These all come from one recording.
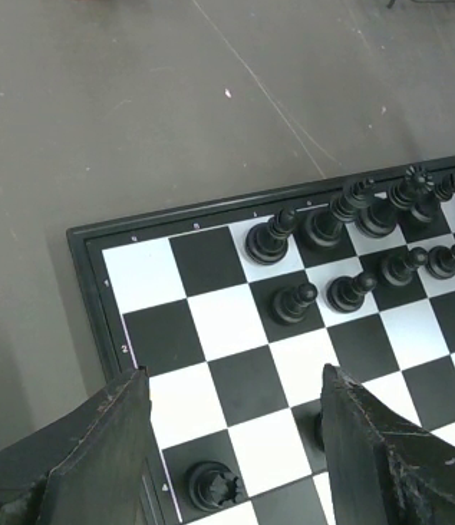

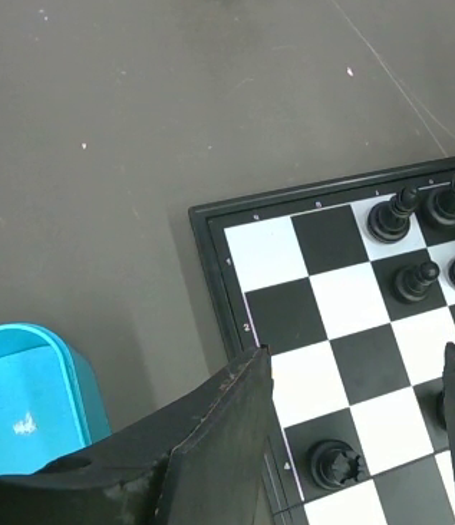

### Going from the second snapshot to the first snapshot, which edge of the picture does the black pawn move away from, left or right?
Right

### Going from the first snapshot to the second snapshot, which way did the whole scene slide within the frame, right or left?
Right

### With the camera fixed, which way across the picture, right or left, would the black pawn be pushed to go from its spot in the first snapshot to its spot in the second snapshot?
Right

